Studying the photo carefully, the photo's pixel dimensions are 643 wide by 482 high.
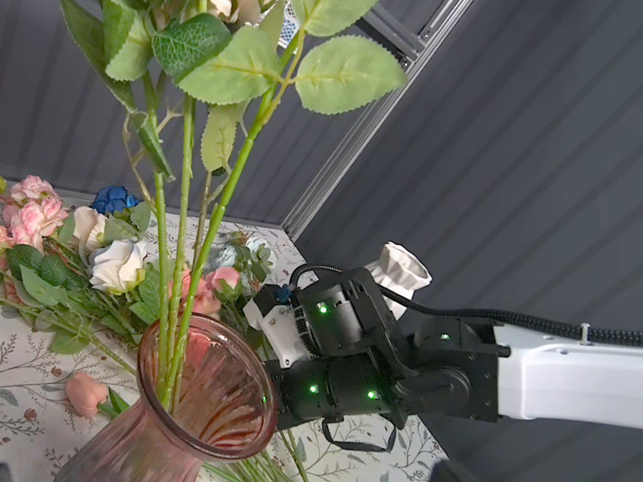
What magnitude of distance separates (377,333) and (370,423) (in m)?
0.37

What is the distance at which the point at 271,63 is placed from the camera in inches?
7.77

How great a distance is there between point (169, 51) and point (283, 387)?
34.7 centimetres

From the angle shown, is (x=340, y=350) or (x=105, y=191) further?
(x=105, y=191)

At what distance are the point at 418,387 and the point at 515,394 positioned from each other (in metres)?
0.07

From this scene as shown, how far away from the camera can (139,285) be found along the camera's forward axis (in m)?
0.45

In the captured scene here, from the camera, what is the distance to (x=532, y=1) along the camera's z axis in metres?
0.83

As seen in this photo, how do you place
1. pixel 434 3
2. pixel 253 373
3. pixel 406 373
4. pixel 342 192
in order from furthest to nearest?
pixel 342 192, pixel 434 3, pixel 406 373, pixel 253 373

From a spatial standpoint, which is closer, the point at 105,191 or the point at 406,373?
the point at 406,373

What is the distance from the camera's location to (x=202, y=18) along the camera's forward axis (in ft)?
0.60

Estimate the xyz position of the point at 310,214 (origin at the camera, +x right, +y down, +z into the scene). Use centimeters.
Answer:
(-3.9, -6.0, 106.0)

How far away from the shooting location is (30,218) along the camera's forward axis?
16.08 inches

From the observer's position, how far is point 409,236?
36.37 inches

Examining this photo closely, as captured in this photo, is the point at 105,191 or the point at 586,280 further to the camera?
the point at 586,280

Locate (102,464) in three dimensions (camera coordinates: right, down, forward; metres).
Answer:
(-0.148, 0.143, 0.255)

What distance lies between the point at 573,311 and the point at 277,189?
572 mm

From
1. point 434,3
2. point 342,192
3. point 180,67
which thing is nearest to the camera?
point 180,67

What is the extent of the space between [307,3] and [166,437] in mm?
225

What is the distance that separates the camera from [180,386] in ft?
0.94

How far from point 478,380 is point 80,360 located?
0.39 meters

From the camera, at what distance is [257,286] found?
67.3 centimetres

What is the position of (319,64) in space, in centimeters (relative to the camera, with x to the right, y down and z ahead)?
(-0.3, -7.9, 20.8)

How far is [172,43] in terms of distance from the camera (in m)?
0.17
